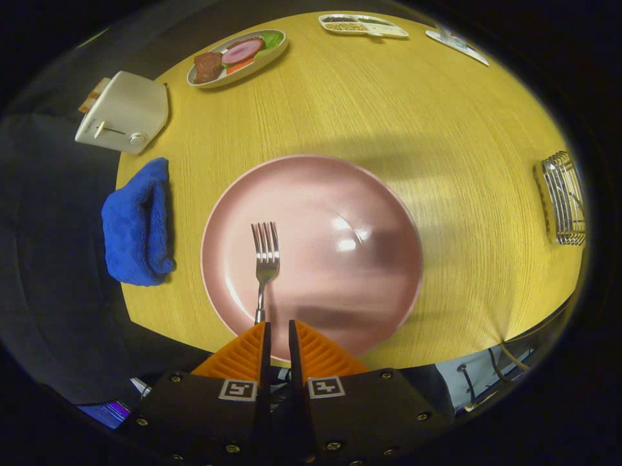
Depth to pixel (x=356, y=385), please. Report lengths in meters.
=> 0.060 m
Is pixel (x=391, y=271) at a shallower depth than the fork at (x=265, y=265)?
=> yes
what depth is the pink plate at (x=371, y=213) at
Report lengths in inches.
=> 6.7 in
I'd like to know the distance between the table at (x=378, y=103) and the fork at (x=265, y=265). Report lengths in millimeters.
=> 232 mm
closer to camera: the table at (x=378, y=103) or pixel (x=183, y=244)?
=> the table at (x=378, y=103)
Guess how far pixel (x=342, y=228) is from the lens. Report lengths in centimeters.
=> 18.0 cm
